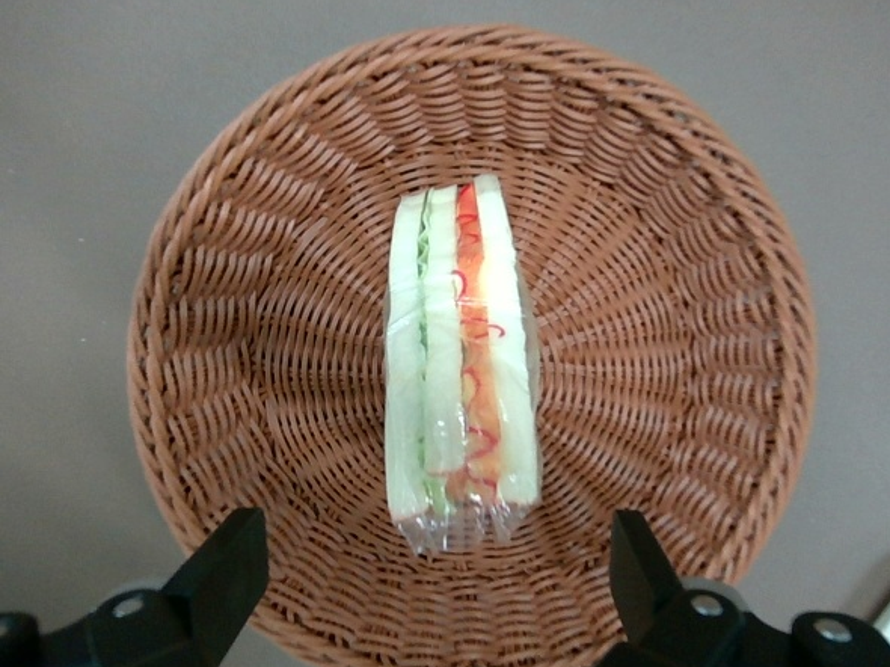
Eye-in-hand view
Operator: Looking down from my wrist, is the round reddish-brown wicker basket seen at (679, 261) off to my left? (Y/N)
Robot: N.
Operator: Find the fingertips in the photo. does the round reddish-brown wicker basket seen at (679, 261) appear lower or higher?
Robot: Higher.
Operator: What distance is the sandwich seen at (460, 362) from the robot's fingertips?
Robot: 5.1 cm.
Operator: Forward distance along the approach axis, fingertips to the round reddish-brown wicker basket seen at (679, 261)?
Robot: 13.3 cm.
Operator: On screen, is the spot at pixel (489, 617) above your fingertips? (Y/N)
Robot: N.
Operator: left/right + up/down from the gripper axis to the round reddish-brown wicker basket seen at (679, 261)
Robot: 10.7 cm right; 6.5 cm up.
